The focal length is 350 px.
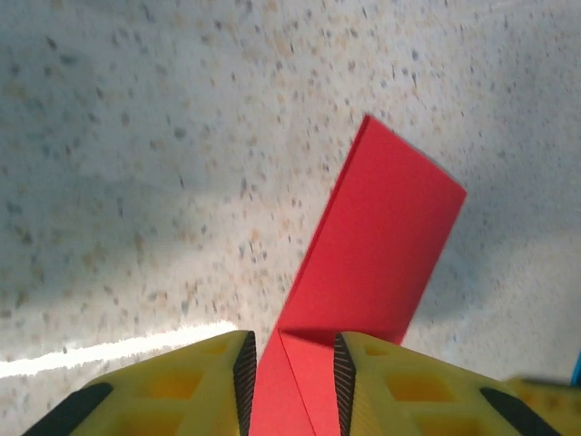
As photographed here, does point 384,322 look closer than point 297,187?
No

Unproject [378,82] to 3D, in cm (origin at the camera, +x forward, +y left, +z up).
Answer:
(14.5, -3.6, 5.6)

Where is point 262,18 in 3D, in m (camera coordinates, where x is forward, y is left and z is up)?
(0.110, 0.009, 0.062)

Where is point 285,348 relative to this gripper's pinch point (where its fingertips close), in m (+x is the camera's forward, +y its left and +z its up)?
(0.059, 0.003, -0.022)

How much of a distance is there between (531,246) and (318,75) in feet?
0.86

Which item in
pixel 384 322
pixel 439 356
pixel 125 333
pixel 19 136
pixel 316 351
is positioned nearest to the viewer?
pixel 19 136

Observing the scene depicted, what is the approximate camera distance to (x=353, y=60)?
5.32 inches

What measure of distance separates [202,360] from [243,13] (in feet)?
0.32

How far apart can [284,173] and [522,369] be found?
375 millimetres

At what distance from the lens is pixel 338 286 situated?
0.16 meters

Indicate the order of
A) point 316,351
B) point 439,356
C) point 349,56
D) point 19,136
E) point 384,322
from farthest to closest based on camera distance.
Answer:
point 439,356
point 384,322
point 316,351
point 349,56
point 19,136

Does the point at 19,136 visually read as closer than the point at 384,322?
Yes

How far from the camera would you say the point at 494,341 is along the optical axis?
0.29 m

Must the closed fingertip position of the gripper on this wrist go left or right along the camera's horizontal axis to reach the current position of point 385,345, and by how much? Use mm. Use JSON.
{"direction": "right", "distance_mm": 20}

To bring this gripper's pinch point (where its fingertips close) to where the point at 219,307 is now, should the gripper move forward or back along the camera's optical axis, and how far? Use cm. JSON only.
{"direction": "forward", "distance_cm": 3.5}

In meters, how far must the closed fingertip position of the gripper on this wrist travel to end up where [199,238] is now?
0.05

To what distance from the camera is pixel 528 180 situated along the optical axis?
255 millimetres

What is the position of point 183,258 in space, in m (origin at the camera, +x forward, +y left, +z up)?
(0.115, 0.035, -0.013)

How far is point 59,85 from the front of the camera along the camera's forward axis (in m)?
0.09

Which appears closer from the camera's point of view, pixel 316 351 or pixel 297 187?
pixel 297 187

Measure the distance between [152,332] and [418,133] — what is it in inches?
5.63

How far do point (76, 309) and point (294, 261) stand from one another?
77mm

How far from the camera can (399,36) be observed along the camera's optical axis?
0.479 feet

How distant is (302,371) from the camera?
0.532 ft

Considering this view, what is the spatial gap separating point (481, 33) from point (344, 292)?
0.15 m

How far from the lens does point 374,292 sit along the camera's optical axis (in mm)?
180

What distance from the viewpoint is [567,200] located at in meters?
0.31
